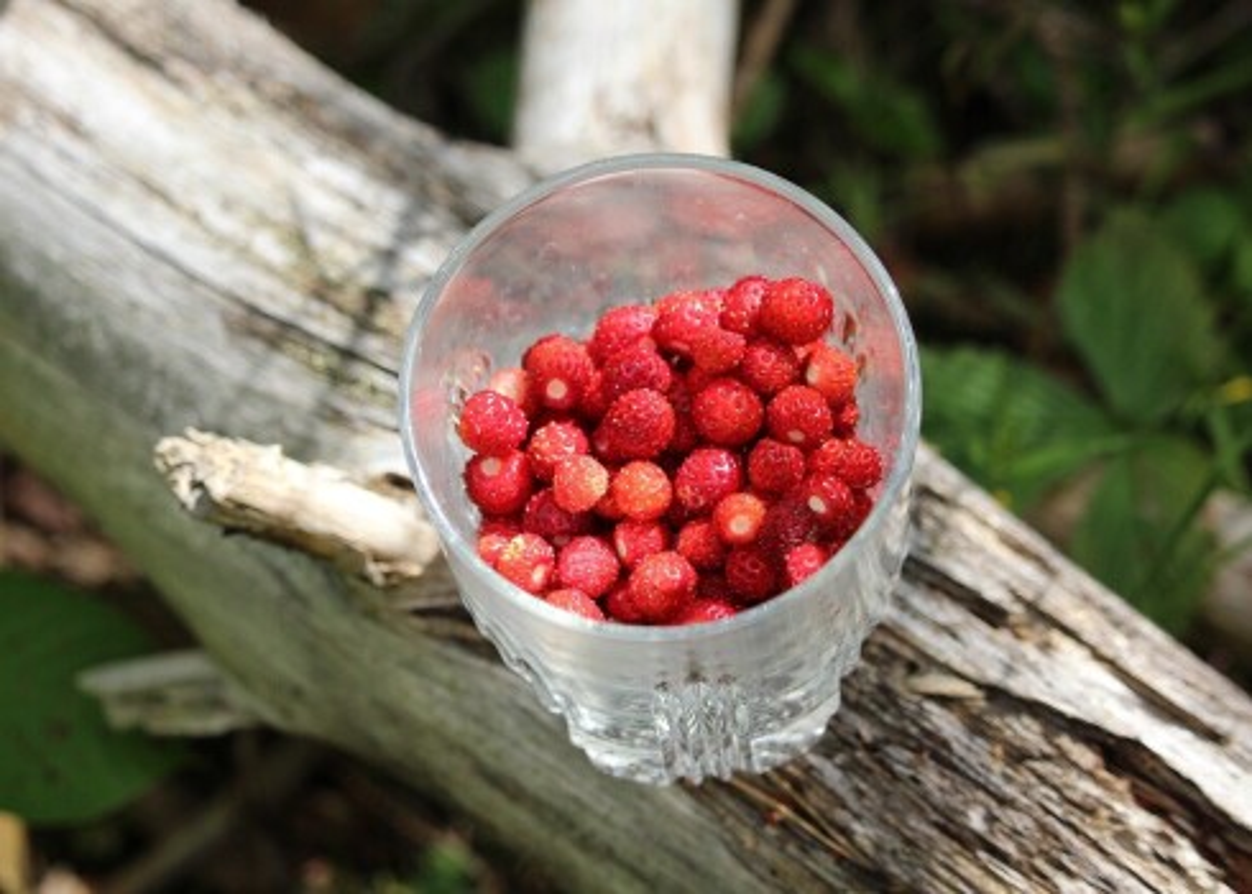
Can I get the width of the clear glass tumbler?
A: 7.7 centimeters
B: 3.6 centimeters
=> A
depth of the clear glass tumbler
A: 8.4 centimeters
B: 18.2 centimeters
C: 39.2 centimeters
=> C
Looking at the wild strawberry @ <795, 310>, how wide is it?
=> 1.2 centimeters.
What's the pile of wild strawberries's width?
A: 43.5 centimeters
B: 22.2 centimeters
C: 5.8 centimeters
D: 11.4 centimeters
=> C
